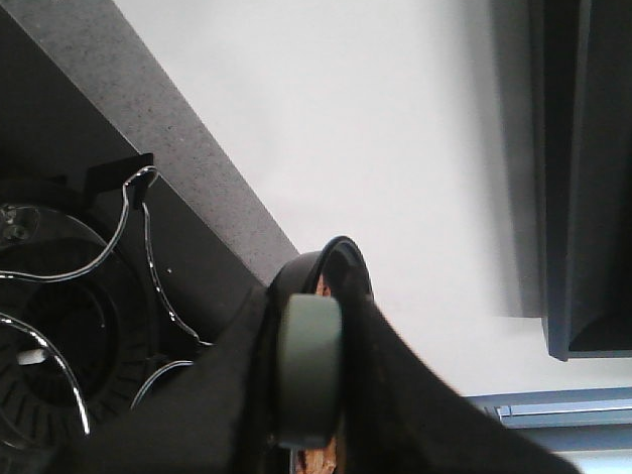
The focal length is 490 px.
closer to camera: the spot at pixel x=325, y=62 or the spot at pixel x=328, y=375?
That would be the spot at pixel x=328, y=375.
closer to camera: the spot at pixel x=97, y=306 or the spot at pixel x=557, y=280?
That would be the spot at pixel x=97, y=306.
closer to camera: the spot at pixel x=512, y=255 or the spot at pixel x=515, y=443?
That would be the spot at pixel x=515, y=443.
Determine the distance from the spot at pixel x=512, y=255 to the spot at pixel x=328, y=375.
Somewhere around 61.5 cm.
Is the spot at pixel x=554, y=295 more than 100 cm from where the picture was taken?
No
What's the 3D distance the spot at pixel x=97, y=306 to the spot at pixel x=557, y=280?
Close to 49.6 cm.
